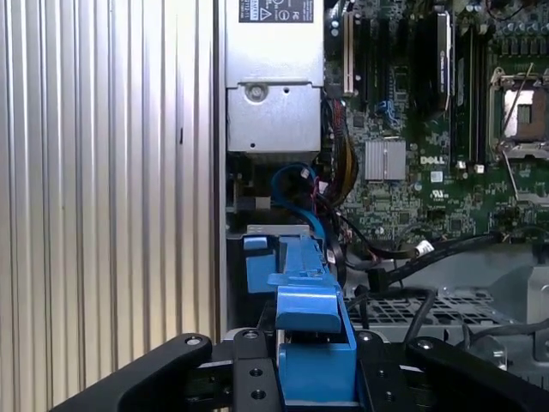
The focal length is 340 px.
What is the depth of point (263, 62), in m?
0.225
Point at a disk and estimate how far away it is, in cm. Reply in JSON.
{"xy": [302, 283], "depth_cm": 13.4}
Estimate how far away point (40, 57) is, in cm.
38.9
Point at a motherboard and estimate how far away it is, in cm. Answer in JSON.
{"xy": [429, 146], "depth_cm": 36.9}
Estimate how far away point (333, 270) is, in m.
0.278
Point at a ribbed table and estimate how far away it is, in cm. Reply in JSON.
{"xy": [103, 189], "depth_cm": 39.3}
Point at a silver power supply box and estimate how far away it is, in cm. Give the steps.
Position in the image: (274, 94)
Edge pixels: (226, 81), (322, 81)
Apparent size = 322 - 226 = 96 px
True size ~ 6.5 cm
Depth = focal length * true size / apparent size = 340 * 6.5 / 96 = 23.0 cm
